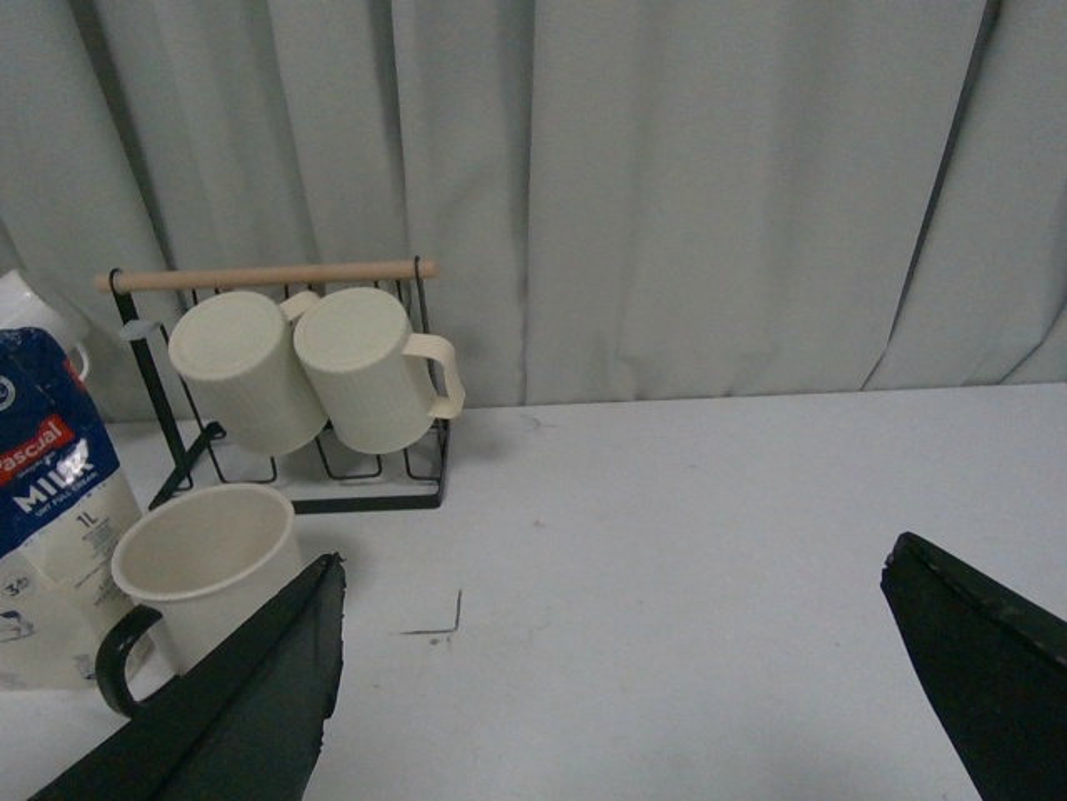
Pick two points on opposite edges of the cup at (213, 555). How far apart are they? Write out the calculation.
Actual span ≈ 8.7 cm
Edges: (150, 607), (285, 498)
Span in the image = sqrt((285 - 150)^2 + (607 - 498)^2) = 174 px
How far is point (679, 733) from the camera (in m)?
0.354
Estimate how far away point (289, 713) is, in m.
0.080
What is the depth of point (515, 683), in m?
0.382
